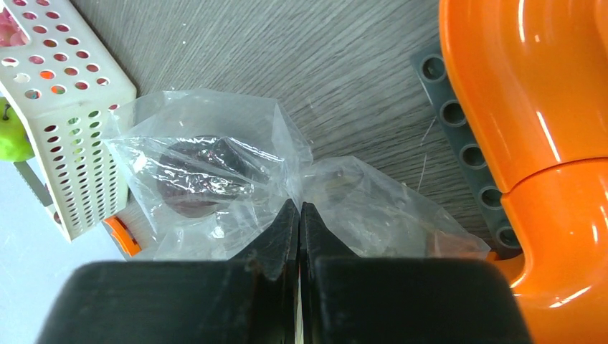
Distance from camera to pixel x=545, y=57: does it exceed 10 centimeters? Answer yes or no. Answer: No.
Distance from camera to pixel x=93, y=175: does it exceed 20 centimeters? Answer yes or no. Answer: Yes.
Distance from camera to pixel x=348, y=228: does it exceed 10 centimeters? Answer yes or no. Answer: Yes.
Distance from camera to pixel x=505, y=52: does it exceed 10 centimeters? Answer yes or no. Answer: No.
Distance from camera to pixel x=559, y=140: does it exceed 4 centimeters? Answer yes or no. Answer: Yes.
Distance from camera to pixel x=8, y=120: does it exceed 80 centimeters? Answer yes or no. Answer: No.
